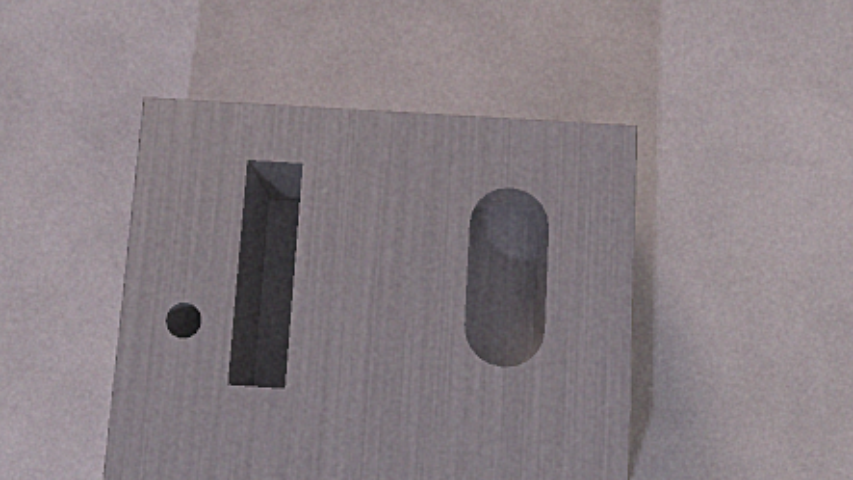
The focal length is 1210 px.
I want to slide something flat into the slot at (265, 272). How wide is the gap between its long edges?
1.5 cm
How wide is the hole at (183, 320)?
0.9 cm
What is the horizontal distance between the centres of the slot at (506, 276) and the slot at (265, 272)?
6.3 cm
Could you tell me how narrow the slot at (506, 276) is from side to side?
2.1 cm
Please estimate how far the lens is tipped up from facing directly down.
9 deg
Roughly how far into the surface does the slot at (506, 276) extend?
2.7 cm
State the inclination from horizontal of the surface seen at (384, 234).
0 deg
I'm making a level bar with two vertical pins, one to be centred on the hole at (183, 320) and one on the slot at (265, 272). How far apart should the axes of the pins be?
2.5 cm
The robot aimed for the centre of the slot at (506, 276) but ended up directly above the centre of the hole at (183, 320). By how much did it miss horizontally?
8.5 cm
